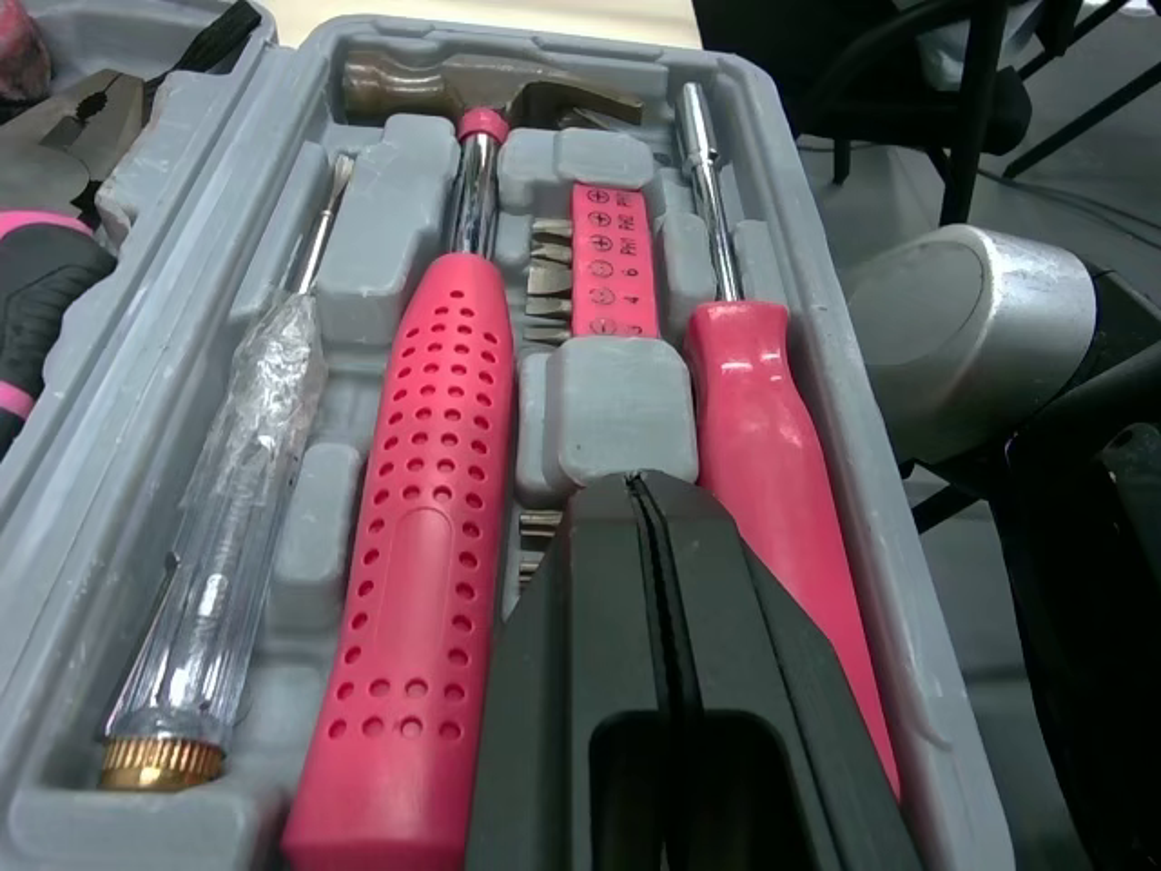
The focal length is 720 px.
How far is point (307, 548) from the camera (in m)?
0.105
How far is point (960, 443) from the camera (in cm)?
26.3
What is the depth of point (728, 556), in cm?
7.0
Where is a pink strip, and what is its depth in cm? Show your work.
Pixel: (615, 254)
Edge pixels: (574, 260), (652, 260)
Span in the image = 652 - 574 = 78 px
Physical span ≈ 1.6 cm
Distance from the camera = focal length × physical span / span in the image = 720 × 1.6 / 78 = 14.8 cm
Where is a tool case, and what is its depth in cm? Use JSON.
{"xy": [809, 273], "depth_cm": 14.3}
